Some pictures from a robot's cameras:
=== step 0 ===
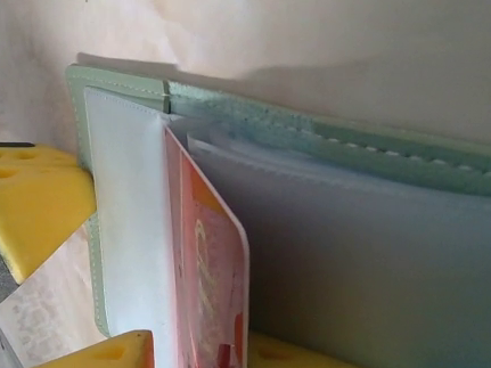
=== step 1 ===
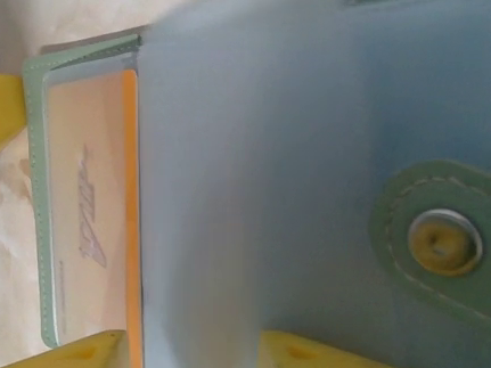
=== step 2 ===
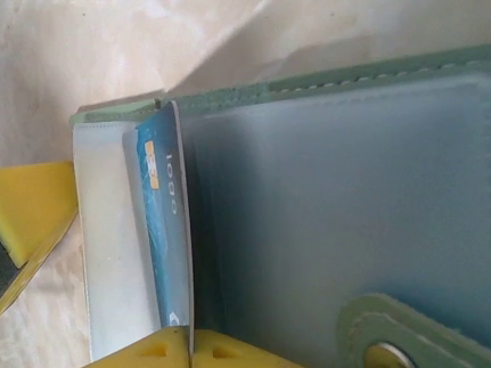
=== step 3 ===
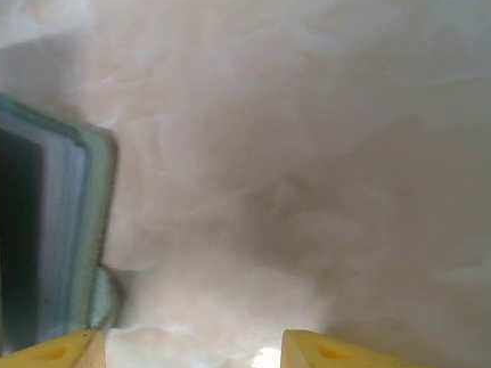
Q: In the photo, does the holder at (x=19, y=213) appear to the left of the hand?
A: Yes
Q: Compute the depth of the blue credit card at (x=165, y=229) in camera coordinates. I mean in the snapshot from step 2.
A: 10.9 cm
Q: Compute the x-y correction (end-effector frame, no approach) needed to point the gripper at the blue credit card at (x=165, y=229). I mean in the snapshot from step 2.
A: Left: 0.7 cm and up: 1.5 cm
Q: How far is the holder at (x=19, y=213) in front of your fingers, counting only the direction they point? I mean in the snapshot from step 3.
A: 6.6 cm
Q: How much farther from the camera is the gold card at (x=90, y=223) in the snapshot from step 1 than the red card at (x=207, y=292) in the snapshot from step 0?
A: 6.2 cm
